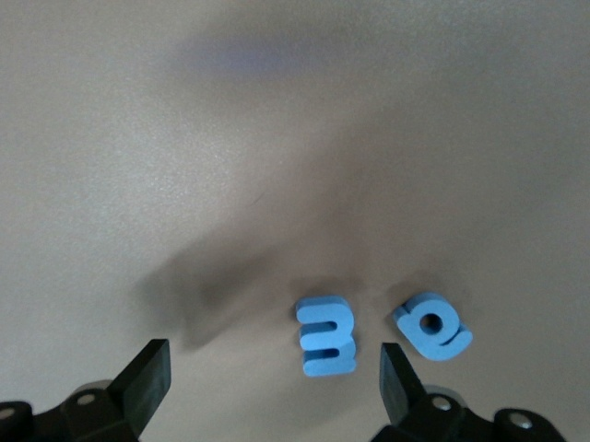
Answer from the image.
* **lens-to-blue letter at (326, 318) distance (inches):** 6.0
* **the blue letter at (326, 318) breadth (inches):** 0.9
